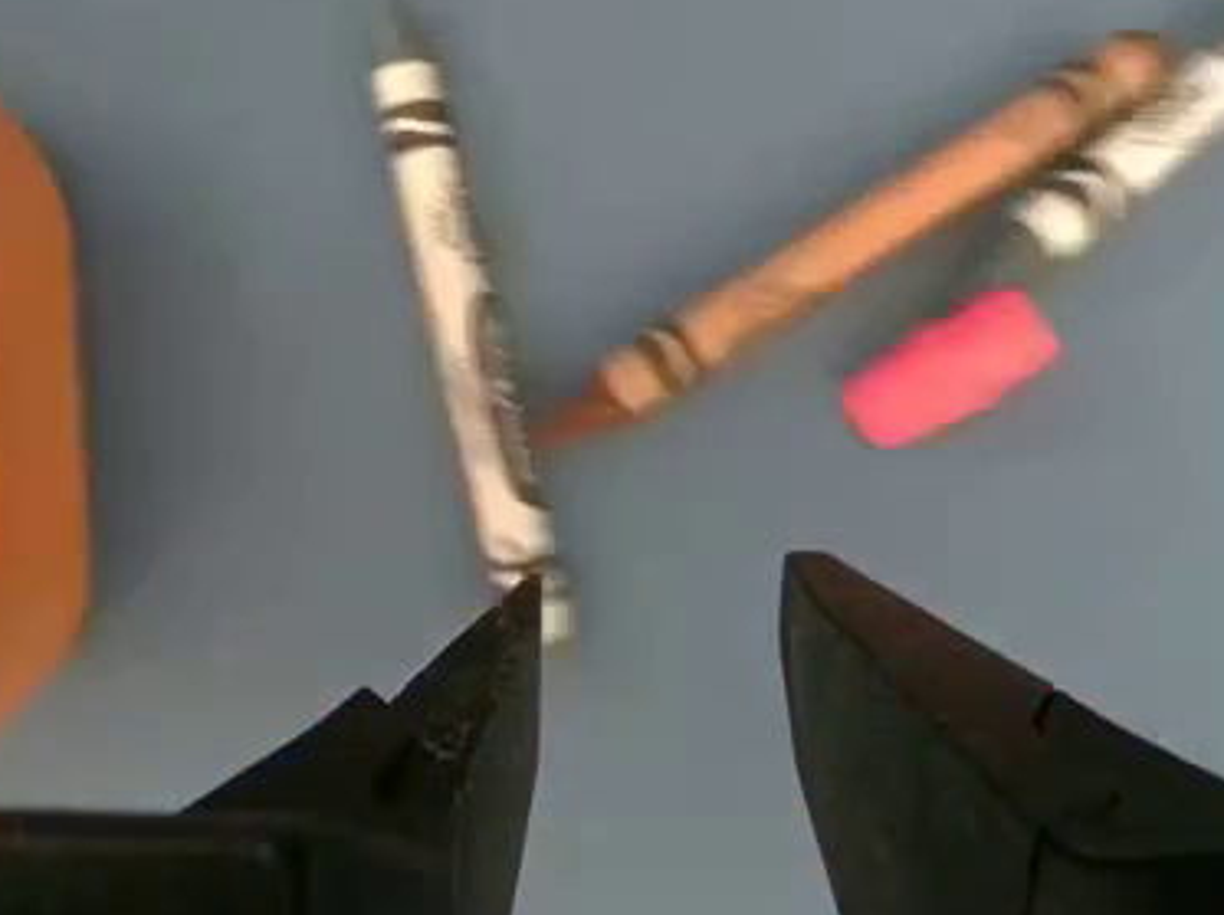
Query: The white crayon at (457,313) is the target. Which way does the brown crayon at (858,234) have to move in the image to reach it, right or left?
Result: left
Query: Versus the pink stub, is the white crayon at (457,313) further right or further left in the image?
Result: left
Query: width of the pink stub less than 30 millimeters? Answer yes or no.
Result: yes
